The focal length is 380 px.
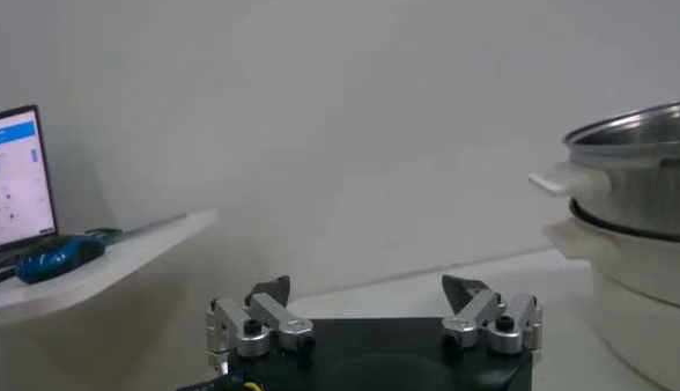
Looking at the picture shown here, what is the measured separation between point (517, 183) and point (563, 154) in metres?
0.09

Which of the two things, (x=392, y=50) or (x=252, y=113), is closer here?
(x=392, y=50)

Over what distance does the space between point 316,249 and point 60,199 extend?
541mm

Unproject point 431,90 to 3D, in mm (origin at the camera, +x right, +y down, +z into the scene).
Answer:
(157, -178, 642)

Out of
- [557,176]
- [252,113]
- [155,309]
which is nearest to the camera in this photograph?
[557,176]

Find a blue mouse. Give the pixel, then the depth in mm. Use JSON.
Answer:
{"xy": [54, 257], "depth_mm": 409}

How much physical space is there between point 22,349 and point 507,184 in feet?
3.53

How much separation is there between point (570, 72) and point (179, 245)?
0.77m

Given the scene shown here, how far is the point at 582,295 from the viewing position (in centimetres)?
48.9

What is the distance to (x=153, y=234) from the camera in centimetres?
54.3

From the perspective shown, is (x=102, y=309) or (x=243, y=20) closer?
(x=243, y=20)

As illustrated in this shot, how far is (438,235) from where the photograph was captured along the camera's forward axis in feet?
2.23

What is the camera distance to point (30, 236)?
2.284 ft

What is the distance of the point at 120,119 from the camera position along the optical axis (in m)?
0.73

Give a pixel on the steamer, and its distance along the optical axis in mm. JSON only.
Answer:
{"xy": [650, 208], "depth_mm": 279}

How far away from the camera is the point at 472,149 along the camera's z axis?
0.65 meters

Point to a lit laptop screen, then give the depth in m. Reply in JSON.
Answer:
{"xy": [10, 174], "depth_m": 0.710}

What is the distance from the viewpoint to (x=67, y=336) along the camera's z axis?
2.717 ft

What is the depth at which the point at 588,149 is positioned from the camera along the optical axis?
0.32 meters

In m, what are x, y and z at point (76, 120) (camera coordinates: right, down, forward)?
(-0.518, -0.147, 0.750)

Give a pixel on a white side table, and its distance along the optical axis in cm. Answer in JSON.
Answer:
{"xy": [137, 256], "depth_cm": 43.5}
